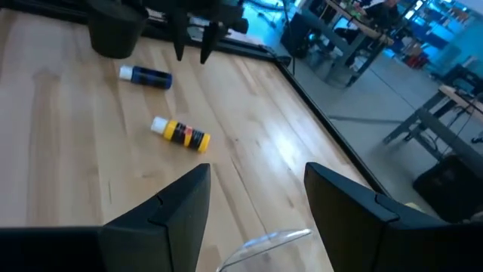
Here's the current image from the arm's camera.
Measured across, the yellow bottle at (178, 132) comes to 3.2 cm.
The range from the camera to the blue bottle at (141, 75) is 48.4 cm.
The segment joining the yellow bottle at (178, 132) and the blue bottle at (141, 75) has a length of 15.7 cm.
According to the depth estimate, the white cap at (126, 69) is 47.4 cm from the camera.
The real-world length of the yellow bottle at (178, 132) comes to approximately 10.0 cm.
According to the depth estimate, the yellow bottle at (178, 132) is 41.9 cm from the camera.
